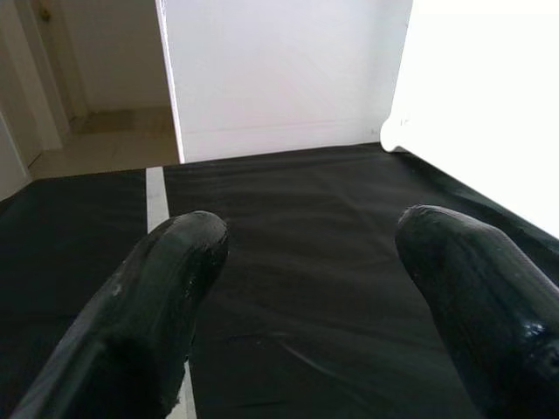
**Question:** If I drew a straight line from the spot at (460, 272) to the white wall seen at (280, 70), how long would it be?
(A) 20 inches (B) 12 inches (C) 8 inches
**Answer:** A

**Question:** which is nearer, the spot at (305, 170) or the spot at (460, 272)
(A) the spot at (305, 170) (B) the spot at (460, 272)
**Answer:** B

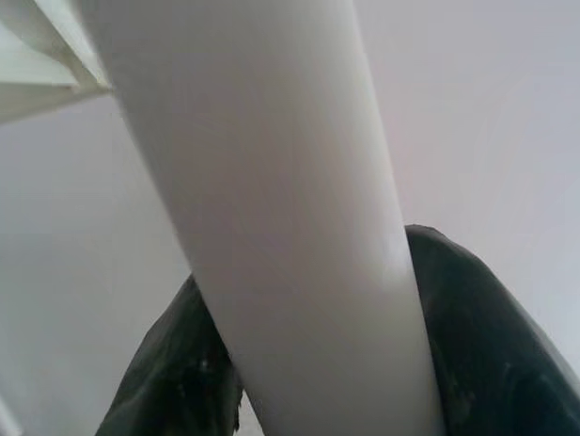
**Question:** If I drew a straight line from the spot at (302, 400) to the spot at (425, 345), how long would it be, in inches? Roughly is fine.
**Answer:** 1 inch

